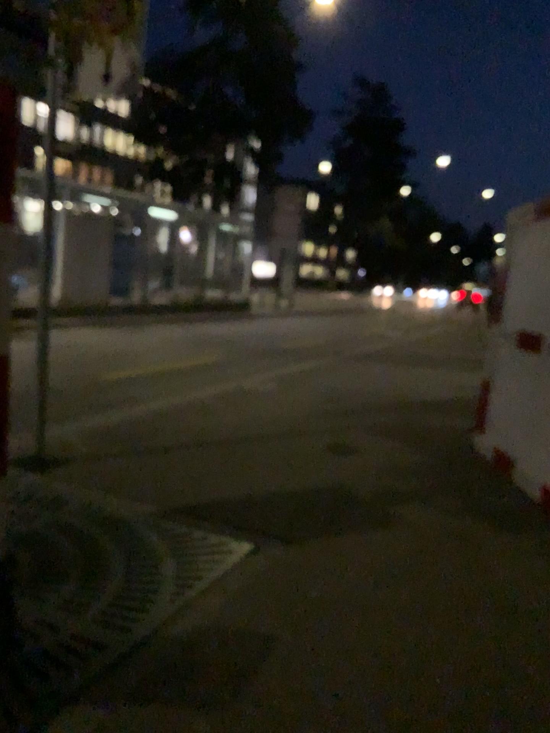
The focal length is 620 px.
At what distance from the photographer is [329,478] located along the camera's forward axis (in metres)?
4.38

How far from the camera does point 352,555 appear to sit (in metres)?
3.16

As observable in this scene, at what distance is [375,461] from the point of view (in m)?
4.93

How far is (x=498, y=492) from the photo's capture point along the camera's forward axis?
14.4ft

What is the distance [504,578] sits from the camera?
3.04 metres

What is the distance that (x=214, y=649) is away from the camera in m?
2.27

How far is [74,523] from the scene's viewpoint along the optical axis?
10.5 ft

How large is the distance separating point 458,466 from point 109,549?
2965 millimetres

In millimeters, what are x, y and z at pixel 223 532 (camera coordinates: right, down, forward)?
(-269, 927, 3320)

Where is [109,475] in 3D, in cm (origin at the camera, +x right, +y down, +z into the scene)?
(-106, 75, 400)

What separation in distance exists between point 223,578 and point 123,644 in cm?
64

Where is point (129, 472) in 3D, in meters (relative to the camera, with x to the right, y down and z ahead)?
(-0.95, 0.75, 4.09)

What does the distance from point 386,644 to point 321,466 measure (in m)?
2.27

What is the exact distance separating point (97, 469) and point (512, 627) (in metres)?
2.64

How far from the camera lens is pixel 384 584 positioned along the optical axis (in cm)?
288

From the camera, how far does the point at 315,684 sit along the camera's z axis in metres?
2.13
